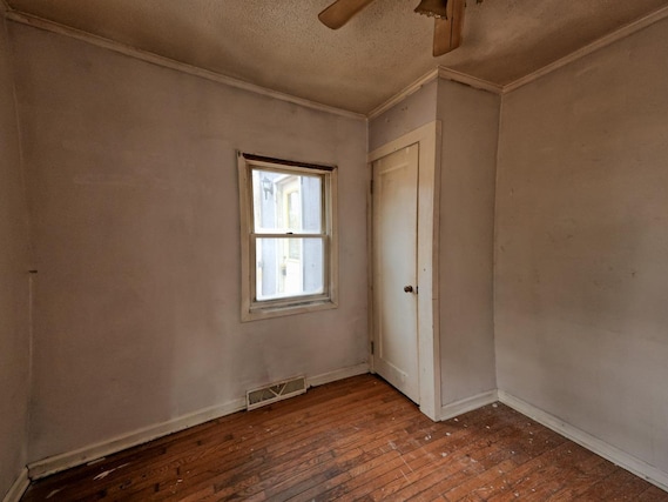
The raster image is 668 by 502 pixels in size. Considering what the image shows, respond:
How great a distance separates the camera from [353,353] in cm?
256

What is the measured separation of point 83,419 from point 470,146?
10.1ft

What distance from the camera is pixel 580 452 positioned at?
1.55m

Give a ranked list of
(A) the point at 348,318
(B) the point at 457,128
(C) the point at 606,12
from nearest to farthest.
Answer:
(C) the point at 606,12, (B) the point at 457,128, (A) the point at 348,318

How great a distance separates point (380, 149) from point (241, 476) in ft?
8.15

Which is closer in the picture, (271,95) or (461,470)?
(461,470)

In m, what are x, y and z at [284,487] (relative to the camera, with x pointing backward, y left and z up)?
(-1.44, 0.25, -1.26)

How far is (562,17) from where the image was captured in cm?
133

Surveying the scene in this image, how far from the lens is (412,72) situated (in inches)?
72.4

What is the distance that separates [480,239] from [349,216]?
1124mm

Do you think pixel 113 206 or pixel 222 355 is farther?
pixel 222 355

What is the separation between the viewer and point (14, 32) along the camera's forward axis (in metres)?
1.49

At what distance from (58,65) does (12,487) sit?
2220mm

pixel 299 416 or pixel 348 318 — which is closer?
pixel 299 416

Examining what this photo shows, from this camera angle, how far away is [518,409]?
1.95m

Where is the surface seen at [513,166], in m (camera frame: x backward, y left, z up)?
(-1.94, -1.36, 0.63)

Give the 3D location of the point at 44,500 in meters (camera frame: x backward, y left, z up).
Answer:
(-1.45, 1.47, -1.27)

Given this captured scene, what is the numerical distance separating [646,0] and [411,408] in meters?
2.71

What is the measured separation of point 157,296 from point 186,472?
1.04m

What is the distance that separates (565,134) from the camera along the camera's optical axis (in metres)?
1.65

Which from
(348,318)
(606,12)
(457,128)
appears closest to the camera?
(606,12)

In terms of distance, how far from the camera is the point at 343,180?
2452 mm

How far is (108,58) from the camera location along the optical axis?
1.68 metres
